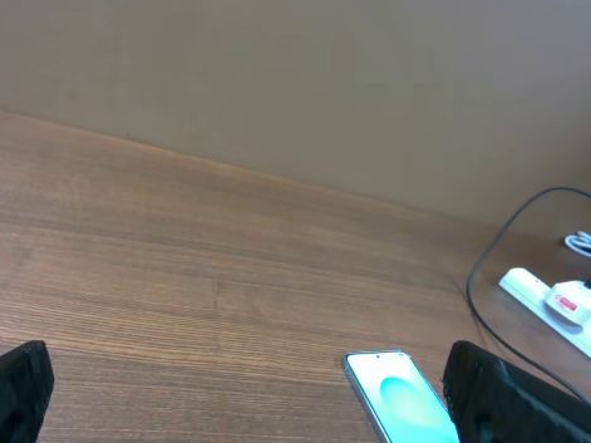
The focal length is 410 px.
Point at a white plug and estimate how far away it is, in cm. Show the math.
Position in the image: (580, 303)
Opposite edges: (565, 318), (586, 288)
Size in pixels = √((586 - 565)² + (318 - 288)²) = 37 px
Real size ≈ 4.3 cm
Distance from the camera = focal length · real size / size in pixels = 410 · 4.3 / 37 = 47.6 cm
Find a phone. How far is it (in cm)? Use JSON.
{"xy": [404, 404], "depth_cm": 31.6}
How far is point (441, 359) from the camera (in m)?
0.387
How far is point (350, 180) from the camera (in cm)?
67.7
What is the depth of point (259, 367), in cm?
31.4
